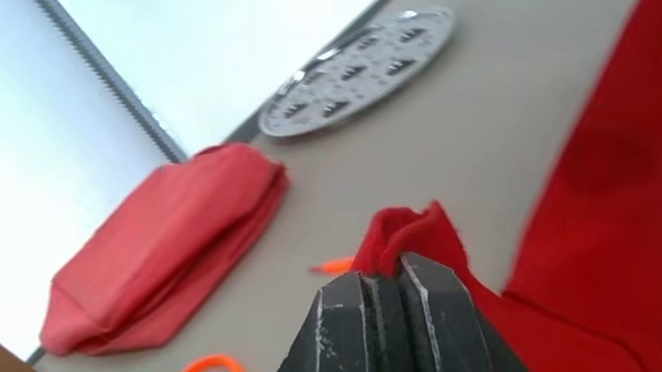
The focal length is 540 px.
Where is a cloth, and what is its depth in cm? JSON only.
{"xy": [150, 265], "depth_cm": 37.6}
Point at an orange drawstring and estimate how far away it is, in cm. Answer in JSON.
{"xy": [207, 363], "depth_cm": 30.5}
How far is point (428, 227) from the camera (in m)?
0.113
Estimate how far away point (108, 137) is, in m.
0.643
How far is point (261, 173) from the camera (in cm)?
41.0
